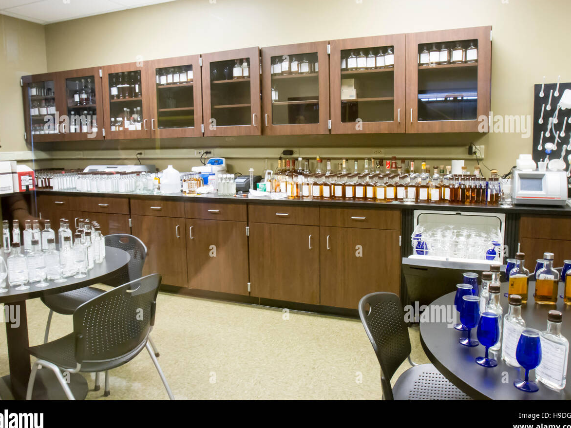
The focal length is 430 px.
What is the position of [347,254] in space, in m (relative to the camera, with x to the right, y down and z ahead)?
(0.47, 0.31, 3.23)

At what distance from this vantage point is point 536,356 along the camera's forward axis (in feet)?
3.61

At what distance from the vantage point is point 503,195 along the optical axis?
124 inches

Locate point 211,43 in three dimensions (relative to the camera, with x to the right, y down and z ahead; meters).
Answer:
(-0.74, -1.70, 4.25)

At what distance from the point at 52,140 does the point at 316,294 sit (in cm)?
343

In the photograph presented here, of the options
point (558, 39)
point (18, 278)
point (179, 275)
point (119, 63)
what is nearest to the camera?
point (18, 278)

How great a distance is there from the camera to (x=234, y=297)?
370 centimetres

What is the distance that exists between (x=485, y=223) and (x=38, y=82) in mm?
4773

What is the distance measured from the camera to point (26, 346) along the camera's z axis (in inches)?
88.8

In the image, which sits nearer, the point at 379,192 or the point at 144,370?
the point at 144,370

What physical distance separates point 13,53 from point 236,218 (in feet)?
11.1

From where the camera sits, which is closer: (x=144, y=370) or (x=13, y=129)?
(x=144, y=370)

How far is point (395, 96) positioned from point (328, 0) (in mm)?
1183

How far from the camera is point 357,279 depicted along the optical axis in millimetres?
3221

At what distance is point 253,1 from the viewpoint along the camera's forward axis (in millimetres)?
4009

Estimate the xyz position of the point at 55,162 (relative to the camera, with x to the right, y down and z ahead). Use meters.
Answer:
(-2.81, -0.63, 5.23)

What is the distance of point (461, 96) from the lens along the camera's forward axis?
315cm

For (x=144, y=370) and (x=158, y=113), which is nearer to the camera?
(x=144, y=370)

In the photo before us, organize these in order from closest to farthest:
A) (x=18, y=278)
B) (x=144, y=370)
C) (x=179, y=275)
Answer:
(x=18, y=278) < (x=144, y=370) < (x=179, y=275)

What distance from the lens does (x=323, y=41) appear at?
3.53 m

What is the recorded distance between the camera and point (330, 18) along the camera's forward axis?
12.4ft

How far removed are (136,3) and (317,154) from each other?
8.33 feet

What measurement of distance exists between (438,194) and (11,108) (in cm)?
458
